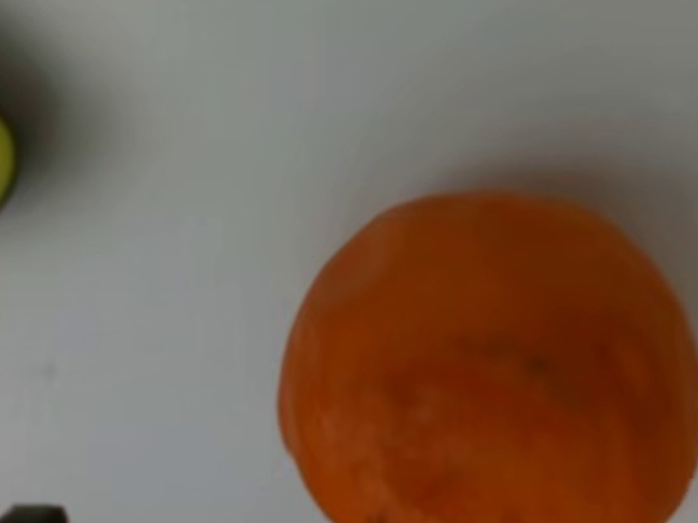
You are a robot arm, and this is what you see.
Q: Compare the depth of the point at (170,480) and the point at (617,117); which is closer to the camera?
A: point at (617,117)
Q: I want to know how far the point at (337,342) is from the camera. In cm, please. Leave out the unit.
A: 14.9
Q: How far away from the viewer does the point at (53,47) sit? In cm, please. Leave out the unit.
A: 21.0
